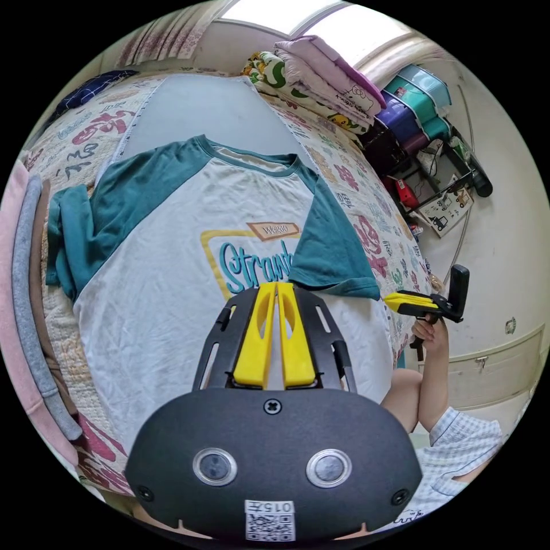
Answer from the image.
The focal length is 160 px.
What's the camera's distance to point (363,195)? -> It's 665 millimeters away.
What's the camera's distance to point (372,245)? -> It's 544 millimeters away.
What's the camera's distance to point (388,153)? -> It's 1313 millimeters away.
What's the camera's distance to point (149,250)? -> It's 181 millimeters away.
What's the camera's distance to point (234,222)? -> It's 259 millimeters away.
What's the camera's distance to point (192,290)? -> It's 201 millimeters away.
